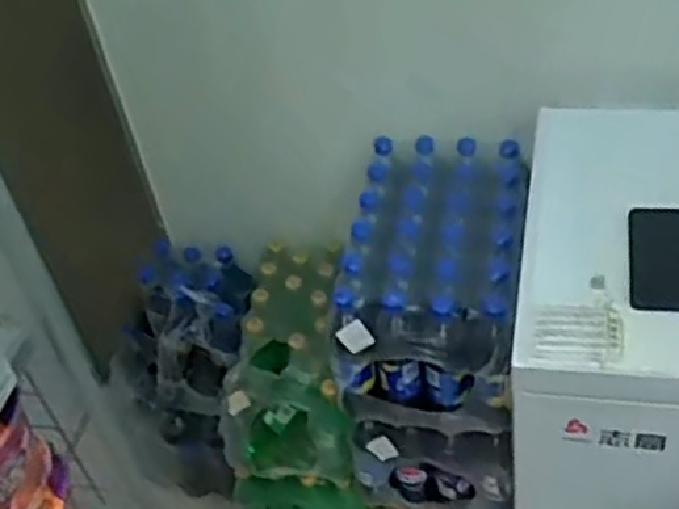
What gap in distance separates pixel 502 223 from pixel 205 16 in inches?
24.79

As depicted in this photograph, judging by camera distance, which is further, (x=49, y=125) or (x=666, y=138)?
(x=49, y=125)

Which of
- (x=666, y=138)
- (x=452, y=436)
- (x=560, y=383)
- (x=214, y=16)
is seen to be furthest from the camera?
(x=214, y=16)

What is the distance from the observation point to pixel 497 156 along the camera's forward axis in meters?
1.43

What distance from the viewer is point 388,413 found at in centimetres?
134.8

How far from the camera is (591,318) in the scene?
104.5 cm

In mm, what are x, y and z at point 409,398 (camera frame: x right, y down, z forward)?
(101, 208, 1307)

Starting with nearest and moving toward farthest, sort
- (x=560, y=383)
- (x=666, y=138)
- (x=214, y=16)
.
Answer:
(x=560, y=383) → (x=666, y=138) → (x=214, y=16)

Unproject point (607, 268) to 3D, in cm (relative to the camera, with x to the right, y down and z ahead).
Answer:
(32.5, 1.7, 108.7)

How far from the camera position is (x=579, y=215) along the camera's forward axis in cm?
114.6

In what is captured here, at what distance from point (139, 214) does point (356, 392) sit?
0.63 m

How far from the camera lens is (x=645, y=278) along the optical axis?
106.4 cm

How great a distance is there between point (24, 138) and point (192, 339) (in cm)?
47.4

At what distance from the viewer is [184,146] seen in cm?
170.1

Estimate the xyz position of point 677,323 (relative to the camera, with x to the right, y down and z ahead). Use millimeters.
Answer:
(385, 79, 1019)

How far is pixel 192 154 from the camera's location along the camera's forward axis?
67.61 inches

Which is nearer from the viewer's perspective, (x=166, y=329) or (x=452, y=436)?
(x=452, y=436)

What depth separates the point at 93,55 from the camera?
5.012 feet

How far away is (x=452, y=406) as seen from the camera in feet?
4.24

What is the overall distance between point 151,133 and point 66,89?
161mm

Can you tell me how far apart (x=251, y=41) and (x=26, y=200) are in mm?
531

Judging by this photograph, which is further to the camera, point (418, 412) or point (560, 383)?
point (418, 412)

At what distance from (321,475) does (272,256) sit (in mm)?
412
